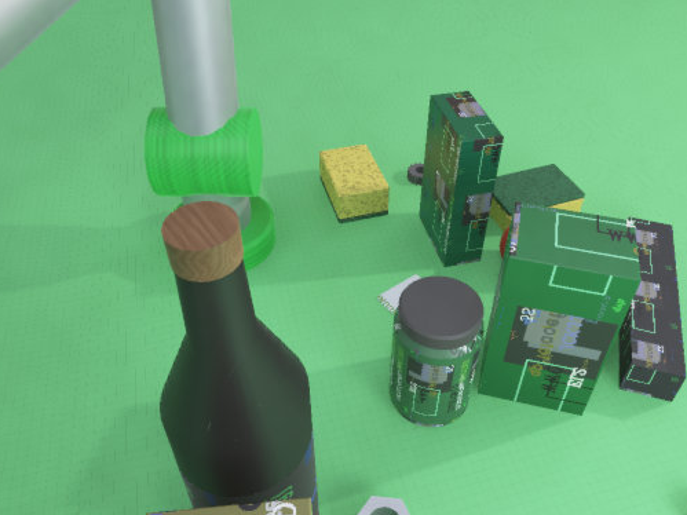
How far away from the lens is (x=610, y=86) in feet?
3.082

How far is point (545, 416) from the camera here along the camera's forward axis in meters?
0.530

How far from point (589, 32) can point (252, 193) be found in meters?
0.790

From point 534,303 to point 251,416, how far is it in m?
0.244

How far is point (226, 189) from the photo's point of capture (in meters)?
0.588

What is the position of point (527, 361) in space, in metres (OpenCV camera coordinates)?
(0.148, 0.083, 0.500)

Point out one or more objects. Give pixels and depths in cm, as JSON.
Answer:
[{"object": "sponge", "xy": [354, 183], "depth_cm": 69.7}, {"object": "jar", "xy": [435, 350], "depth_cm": 45.5}]

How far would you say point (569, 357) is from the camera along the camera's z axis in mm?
484

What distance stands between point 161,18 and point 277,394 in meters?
0.358

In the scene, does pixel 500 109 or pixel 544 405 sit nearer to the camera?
pixel 544 405

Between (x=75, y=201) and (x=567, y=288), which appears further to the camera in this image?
(x=75, y=201)

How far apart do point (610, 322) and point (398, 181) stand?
0.372 metres

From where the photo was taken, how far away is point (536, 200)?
686mm

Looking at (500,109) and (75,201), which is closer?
(75,201)

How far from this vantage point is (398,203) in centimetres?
73.7

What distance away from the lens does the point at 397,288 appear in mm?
637

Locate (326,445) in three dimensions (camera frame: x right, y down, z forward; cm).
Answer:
(-1.3, 15.1, 51.5)

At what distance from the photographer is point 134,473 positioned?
0.502 meters
